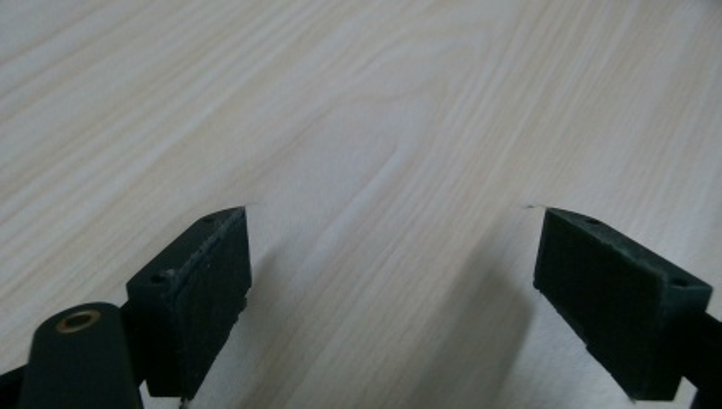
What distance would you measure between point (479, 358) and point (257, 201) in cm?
7.9

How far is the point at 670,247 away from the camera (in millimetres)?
113

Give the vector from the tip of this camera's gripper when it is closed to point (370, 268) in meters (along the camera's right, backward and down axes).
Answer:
(-0.007, 0.005, 0.011)

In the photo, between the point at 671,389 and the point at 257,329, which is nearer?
the point at 671,389

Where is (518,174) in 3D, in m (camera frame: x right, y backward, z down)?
(0.052, -0.122, -0.010)

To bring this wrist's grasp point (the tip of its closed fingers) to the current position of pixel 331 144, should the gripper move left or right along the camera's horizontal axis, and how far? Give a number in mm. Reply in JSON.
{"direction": "left", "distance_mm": 20}

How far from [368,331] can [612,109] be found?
11.7 cm

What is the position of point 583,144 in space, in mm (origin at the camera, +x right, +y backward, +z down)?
(77, -127, -21)

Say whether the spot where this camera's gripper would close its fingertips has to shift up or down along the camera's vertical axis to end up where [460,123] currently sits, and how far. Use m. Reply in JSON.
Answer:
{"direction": "up", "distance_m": 0.036}

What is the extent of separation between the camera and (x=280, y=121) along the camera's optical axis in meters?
0.129

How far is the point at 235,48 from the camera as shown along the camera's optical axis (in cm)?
14.3

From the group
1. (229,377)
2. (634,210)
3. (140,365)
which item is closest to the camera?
(140,365)

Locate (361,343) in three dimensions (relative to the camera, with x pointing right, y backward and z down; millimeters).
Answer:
(0, -101, 38)

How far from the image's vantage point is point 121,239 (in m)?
0.112

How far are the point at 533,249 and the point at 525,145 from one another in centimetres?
3.7

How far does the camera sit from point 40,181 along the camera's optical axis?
0.119 meters

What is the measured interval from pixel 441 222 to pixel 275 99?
73mm

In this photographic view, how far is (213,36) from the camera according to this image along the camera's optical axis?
14.5 cm

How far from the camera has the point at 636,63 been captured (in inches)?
5.60

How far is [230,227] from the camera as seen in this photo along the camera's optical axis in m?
0.083

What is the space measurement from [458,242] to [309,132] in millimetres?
62

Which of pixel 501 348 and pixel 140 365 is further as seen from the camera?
pixel 501 348

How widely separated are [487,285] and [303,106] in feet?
0.280

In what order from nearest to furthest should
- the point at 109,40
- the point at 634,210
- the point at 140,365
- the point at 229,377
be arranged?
the point at 140,365
the point at 229,377
the point at 634,210
the point at 109,40

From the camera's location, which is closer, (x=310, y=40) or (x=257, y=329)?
(x=257, y=329)

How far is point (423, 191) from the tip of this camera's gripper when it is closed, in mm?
17

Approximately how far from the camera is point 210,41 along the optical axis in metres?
0.144
